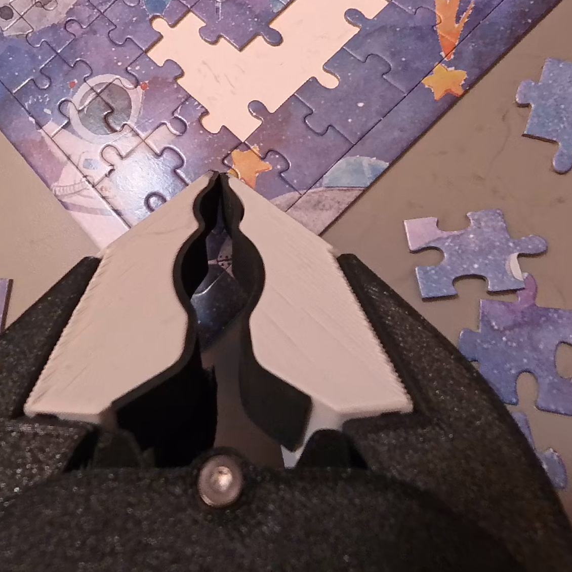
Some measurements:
- Q: distance between the surface at <284, 353> and the surface at <343, 343>?
- 1.1 cm
- Compute the depth of the surface at <335, 78> in camera coordinates.
- 15.3 cm
- What depth does the camera see the surface at <53, 423> at?
- 6.2 cm
- What depth would a depth sensor at the camera report for the surface at <284, 353>?
- 7.7 cm
- What's the as-the-crow-flies distance from the surface at <143, 274> to the surface at <335, 78>?
- 11.5 cm
- Between the surface at <343, 343> and the surface at <457, 95>, which is nearer the lens?
- The surface at <343, 343>
